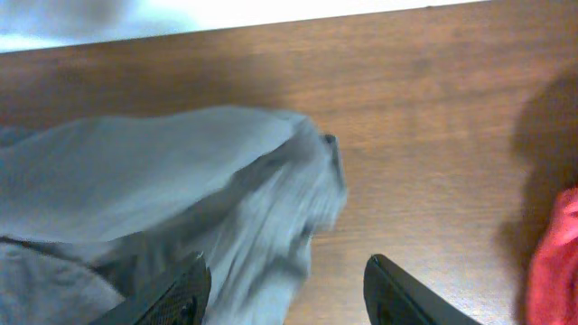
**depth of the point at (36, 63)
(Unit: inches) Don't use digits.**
Fourteen inches

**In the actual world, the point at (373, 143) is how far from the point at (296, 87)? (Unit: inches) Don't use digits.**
Four inches

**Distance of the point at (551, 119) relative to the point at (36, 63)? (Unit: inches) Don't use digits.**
Twenty-two inches

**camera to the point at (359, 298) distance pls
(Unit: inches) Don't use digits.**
Eleven inches

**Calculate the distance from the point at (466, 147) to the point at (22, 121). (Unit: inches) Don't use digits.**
Nineteen inches

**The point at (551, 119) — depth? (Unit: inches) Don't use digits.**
Eleven inches

